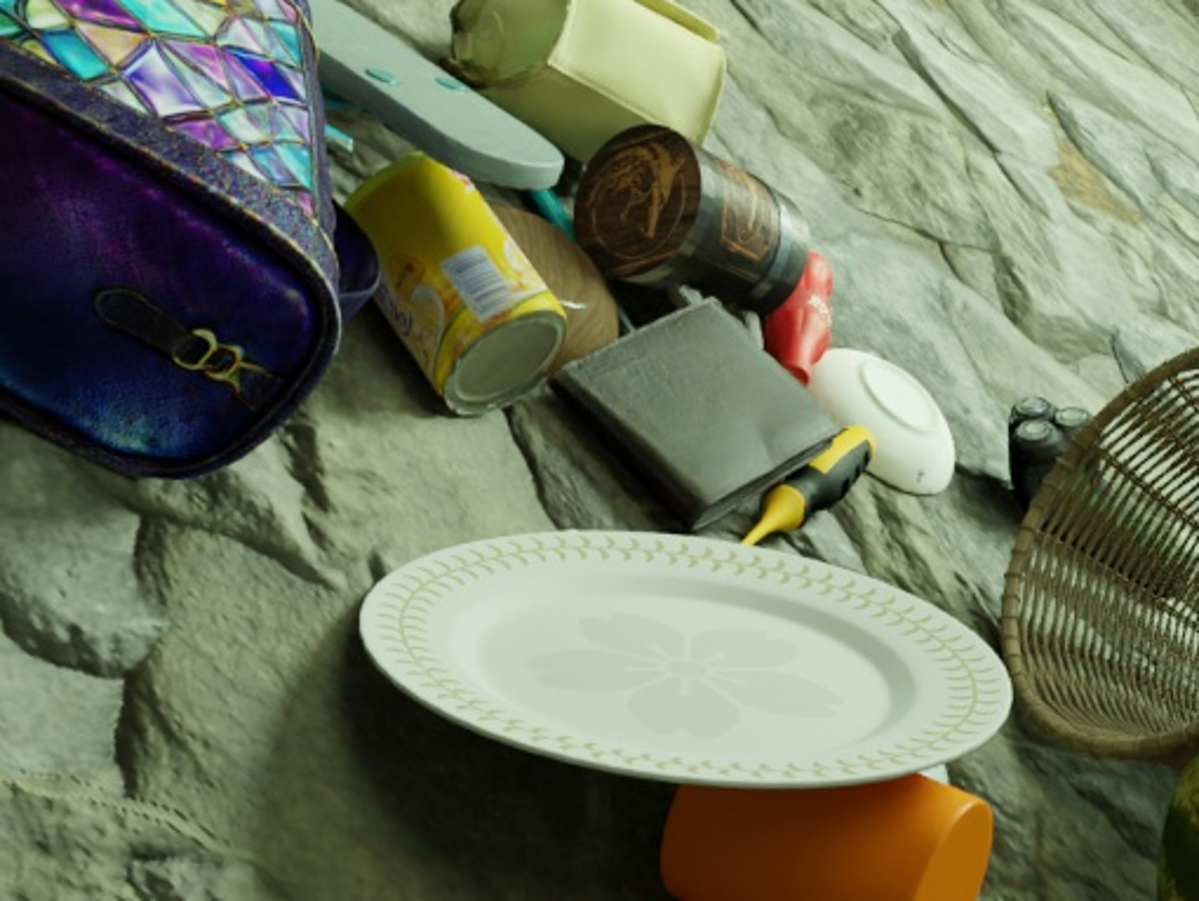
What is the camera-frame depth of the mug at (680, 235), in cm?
111.6
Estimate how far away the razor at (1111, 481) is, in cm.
122.4
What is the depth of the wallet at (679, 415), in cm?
102.7
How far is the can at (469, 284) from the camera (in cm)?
95.9
